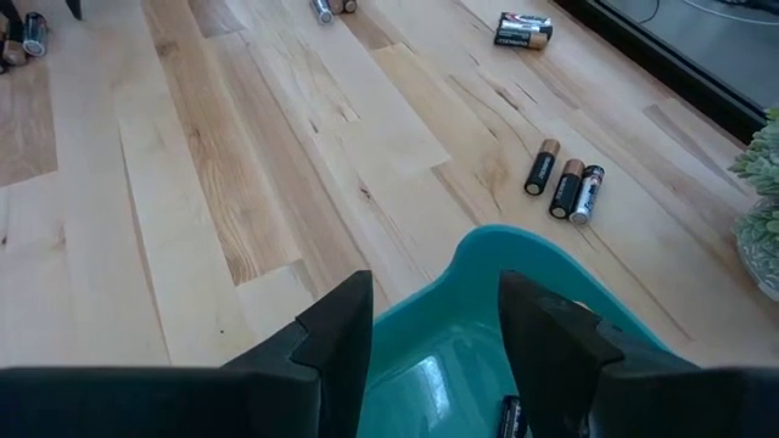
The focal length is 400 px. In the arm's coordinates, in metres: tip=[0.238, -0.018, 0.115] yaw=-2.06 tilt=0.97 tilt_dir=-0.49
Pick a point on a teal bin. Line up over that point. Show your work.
Teal bin: pixel (440, 372)
Where the gripper would land: (416, 387)
Offset right in the picture ≈ 0.013 m
Offset up in the picture ≈ 0.007 m
Picture right, in the arm's axes = (cos(yaw), sin(yaw)) = (cos(-2.06), sin(-2.06)) = (-0.470, -0.883)
Picture up, in the arm's axes = (-sin(yaw), cos(yaw)) = (0.883, -0.470)
Move = offset right × picture right + offset up × picture up = 0.013 × (-0.470, -0.883) + 0.007 × (0.883, -0.470) = (0.000, -0.015) m
Goal = tip + move = (0.238, -0.018) + (0.000, -0.015) = (0.238, -0.033) m
Length of the move = √(0.000² + (-0.015)²) = 0.015 m
Already lined up (within 0.02 m)? 0.015 < 0.02, so yes
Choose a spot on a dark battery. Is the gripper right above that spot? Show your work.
Dark battery: pixel (566, 192)
Where the gripper would land: (416, 387)
Offset right in the picture ≈ 0.106 m
Offset up in the picture ≈ 0.123 m
Picture right, in the arm's axes = (cos(yaw), sin(yaw)) = (cos(-2.06), sin(-2.06)) = (-0.470, -0.883)
Picture up, in the arm's axes = (-sin(yaw), cos(yaw)) = (0.883, -0.470)
Move = offset right × picture right + offset up × picture up = 0.106 × (-0.470, -0.883) + 0.123 × (0.883, -0.470) = (0.059, -0.151) m
Goal = tip + move = (0.238, -0.018) + (0.059, -0.151) = (0.297, -0.169) m
Length of the move = √(0.059² + (-0.151)²) = 0.162 m
Lined up (within 0.02 m)? 0.162 ≥ 0.02, so no
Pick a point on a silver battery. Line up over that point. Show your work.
Silver battery: pixel (325, 20)
Where the gripper would land: (416, 387)
Offset right in the picture ≈ -0.082 m
Offset up in the picture ≈ 0.337 m
Picture right, in the arm's axes = (cos(yaw), sin(yaw)) = (cos(-2.06), sin(-2.06)) = (-0.470, -0.883)
Picture up, in the arm's axes = (-sin(yaw), cos(yaw)) = (0.883, -0.470)
Move = offset right × picture right + offset up × picture up = -0.082 × (-0.470, -0.883) + 0.337 × (0.883, -0.470) = (0.336, -0.086) m
Goal = tip + move = (0.238, -0.018) + (0.336, -0.086) = (0.574, -0.104) m
Length of the move = √(0.336² + (-0.086)²) = 0.347 m
Already lined up (within 0.02 m)? 0.347 ≥ 0.02, so no
